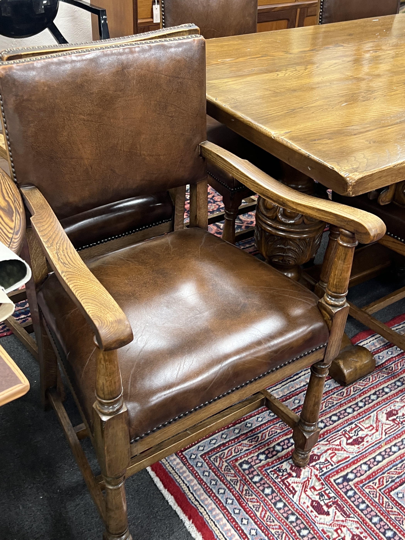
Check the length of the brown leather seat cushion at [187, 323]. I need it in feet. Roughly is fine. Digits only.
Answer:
2
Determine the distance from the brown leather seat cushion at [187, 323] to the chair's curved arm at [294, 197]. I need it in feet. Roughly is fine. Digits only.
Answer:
1
